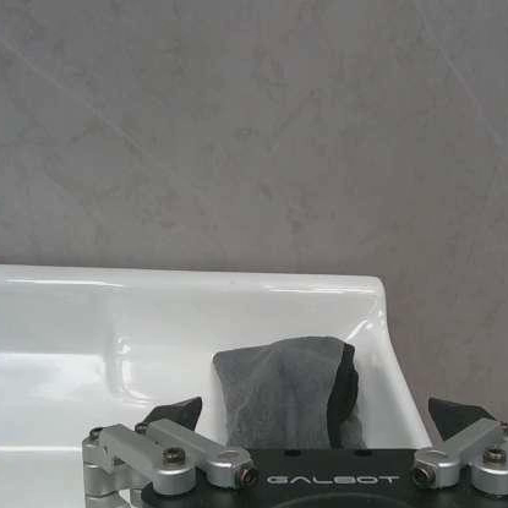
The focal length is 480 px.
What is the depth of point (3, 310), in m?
0.357
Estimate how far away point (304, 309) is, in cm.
37.8
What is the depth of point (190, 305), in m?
0.369
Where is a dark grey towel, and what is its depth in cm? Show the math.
Position in the image: (291, 388)
Edges: (224, 401), (357, 389)
Size in pixels = sqrt((357 - 224)**2 + (401 - 389)**2) = 134 px
Physical size ~ 8.5 cm
Depth = focal length * physical size / size in pixels = 480 * 8.5 / 134 = 30.4 cm
